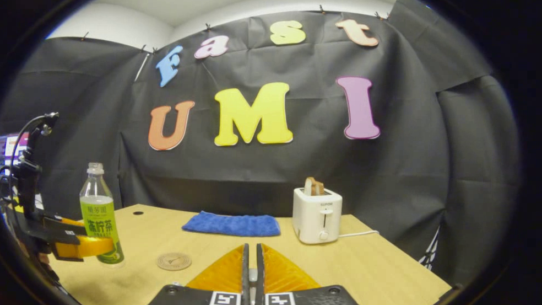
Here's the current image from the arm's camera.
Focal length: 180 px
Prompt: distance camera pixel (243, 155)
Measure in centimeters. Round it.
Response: 75 cm

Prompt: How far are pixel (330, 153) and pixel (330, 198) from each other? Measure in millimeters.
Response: 261 mm

